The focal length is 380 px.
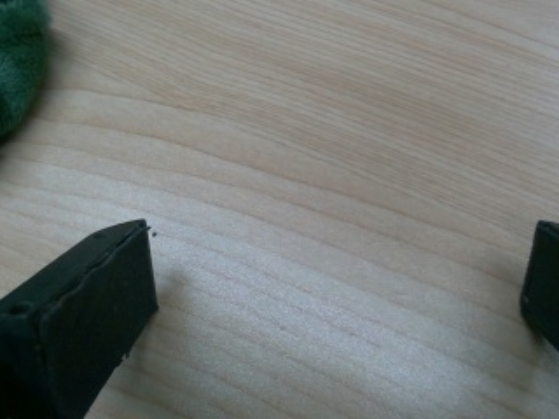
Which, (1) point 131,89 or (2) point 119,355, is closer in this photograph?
(2) point 119,355

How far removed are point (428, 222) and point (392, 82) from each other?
53 mm

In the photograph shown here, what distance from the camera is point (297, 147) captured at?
0.12 metres

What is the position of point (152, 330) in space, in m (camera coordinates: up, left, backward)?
(-0.030, 0.031, -0.095)

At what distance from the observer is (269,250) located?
0.337 ft

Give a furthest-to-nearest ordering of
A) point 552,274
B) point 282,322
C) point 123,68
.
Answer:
point 123,68, point 282,322, point 552,274

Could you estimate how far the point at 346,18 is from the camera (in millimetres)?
143

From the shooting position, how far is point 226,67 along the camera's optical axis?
135 mm

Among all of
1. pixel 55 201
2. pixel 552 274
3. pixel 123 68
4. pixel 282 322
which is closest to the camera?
pixel 552 274

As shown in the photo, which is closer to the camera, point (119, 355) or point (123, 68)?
point (119, 355)

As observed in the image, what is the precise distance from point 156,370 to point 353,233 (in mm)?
60

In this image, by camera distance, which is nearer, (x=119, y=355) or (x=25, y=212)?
(x=119, y=355)

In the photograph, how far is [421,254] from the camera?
0.326 ft

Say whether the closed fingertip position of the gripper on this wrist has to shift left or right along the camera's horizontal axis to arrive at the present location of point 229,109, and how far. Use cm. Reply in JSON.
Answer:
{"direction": "left", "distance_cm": 3.2}

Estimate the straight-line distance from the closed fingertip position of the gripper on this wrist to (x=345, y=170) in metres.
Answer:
0.02

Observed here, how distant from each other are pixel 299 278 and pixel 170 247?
3.6cm

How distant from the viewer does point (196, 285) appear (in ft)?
0.33

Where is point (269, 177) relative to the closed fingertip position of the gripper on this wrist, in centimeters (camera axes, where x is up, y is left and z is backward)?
(1.6, 1.9, -0.2)

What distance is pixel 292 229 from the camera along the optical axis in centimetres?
10.5

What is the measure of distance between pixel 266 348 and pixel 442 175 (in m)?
0.07

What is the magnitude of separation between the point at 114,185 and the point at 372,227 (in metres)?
0.08

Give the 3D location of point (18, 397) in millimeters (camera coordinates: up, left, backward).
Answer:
(-27, 37, -56)

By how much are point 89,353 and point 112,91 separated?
97 mm

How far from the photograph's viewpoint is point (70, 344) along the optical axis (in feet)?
0.20

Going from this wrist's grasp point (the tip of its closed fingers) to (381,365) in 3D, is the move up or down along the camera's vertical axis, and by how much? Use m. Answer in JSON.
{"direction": "down", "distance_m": 0.030}

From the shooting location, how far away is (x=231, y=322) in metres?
0.10

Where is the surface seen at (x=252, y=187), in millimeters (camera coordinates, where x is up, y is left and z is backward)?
(6, 8, -112)
